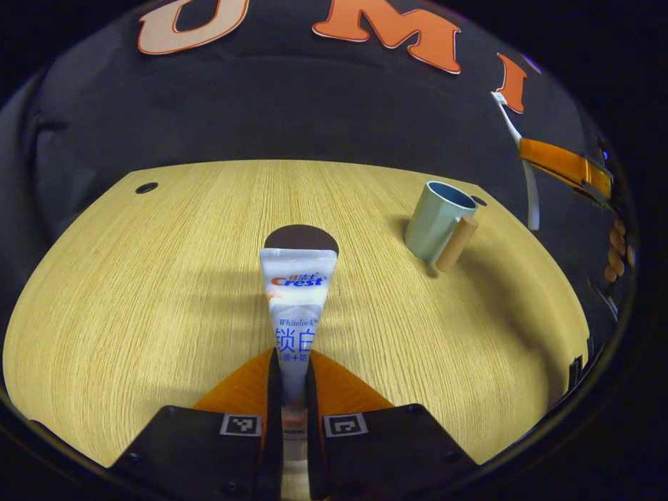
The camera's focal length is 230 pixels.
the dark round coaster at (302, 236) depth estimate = 32 cm.
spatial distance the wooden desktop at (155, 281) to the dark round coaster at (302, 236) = 21 cm.
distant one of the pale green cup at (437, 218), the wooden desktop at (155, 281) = The pale green cup.
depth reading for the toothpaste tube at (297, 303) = 13 cm.
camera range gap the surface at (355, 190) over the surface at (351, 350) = 27 cm.
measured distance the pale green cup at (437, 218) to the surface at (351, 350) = 21 cm.
